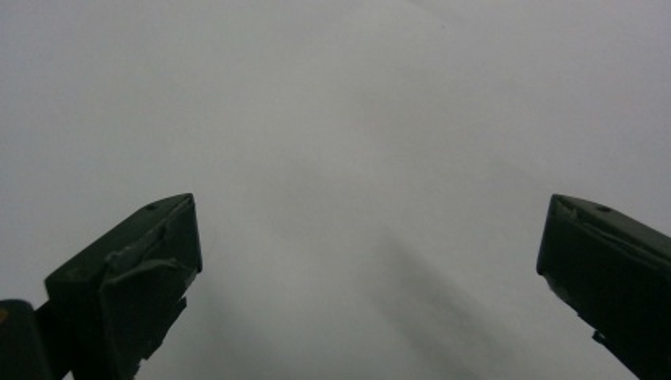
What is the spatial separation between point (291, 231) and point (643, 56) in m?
0.202

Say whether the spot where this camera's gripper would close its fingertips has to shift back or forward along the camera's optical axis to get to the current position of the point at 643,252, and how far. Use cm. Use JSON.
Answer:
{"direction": "back", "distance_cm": 4.9}

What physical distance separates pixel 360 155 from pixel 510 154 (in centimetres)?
7.2

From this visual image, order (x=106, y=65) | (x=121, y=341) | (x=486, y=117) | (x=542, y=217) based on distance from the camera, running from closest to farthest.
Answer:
(x=121, y=341) < (x=542, y=217) < (x=486, y=117) < (x=106, y=65)

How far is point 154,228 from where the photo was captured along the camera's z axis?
0.071 meters

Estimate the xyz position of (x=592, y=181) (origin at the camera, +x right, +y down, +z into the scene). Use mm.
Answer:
(117, -4, 154)

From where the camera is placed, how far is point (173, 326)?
15.0cm

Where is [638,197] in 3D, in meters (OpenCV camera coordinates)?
(0.133, 0.003, 0.149)

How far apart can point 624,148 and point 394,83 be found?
11.3 centimetres

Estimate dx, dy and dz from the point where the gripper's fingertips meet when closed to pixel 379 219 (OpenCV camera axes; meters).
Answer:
(0.012, 0.005, 0.046)

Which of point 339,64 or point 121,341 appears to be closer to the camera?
point 121,341

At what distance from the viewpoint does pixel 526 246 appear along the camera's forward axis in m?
0.146

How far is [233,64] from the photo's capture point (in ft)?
0.690

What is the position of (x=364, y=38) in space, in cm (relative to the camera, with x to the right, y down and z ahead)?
(1.8, -9.1, 20.6)

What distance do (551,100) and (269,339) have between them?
178mm

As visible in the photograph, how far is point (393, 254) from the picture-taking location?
151mm

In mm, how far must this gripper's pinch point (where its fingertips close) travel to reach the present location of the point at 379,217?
48

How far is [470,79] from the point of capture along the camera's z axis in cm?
18.4

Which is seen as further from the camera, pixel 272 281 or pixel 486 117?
pixel 486 117

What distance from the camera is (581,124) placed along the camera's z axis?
0.166 meters

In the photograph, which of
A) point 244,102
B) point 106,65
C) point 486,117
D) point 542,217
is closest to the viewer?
point 542,217

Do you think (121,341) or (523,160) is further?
(523,160)

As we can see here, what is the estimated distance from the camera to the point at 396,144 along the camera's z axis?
17.3cm

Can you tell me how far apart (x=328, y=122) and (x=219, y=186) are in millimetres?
66

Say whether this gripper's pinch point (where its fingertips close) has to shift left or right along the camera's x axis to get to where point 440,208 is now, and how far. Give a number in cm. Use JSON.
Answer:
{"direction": "right", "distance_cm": 4.0}

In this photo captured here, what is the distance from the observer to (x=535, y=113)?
0.171m

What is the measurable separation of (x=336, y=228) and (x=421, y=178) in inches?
1.87
